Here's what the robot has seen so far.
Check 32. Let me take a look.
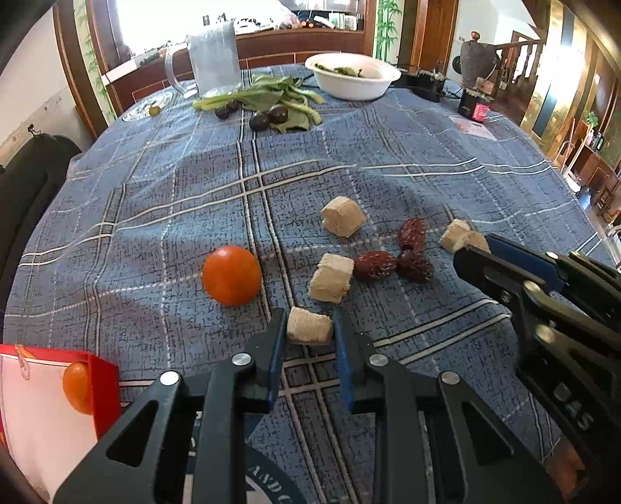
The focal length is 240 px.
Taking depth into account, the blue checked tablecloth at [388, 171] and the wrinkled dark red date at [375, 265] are 0.11 m apart.
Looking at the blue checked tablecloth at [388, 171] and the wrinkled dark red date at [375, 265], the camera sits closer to the wrinkled dark red date.
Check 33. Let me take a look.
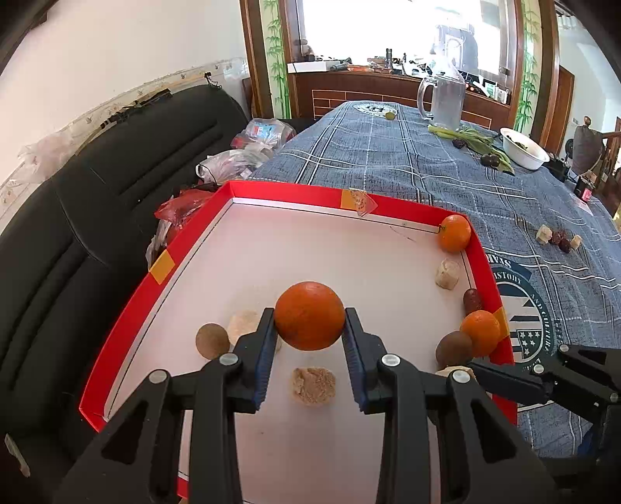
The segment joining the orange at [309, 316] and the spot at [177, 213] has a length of 0.64 m.
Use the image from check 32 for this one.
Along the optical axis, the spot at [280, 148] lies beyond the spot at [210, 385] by 0.16 m.
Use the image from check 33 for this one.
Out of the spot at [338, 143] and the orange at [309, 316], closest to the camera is the orange at [309, 316].
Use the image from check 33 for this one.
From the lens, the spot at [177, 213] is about 0.60 m away.
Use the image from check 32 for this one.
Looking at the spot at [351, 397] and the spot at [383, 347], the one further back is the spot at [383, 347].
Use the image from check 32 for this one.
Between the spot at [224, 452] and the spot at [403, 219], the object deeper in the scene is the spot at [403, 219].
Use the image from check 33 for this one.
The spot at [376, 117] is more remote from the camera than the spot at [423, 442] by 0.46 m.
